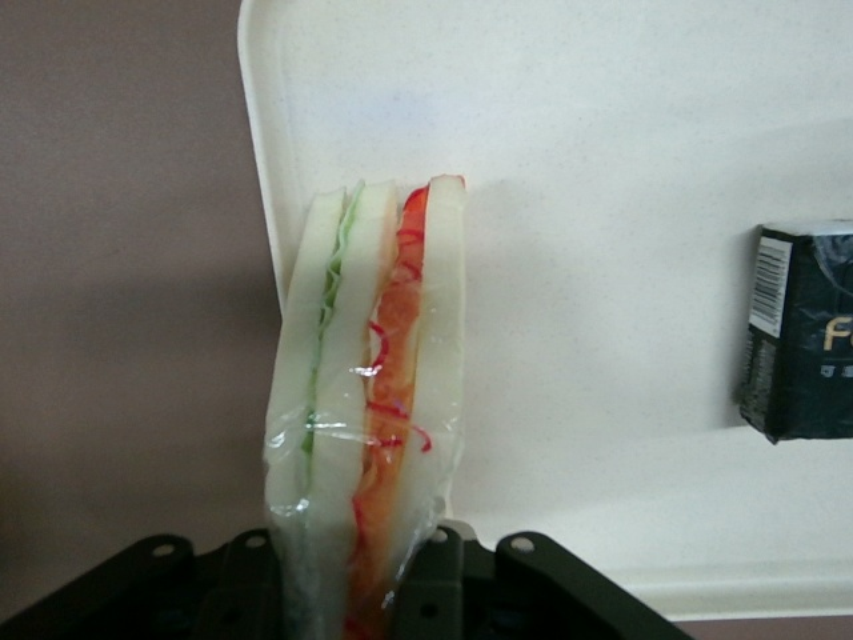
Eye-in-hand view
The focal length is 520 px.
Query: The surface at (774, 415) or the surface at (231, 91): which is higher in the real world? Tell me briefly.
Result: Of the surface at (774, 415) and the surface at (231, 91), the surface at (774, 415) is higher.
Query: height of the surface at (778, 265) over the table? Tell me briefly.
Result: Measured up from the table, the surface at (778, 265) is at 1.8cm.
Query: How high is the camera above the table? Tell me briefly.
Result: The camera is 19.2cm above the table.
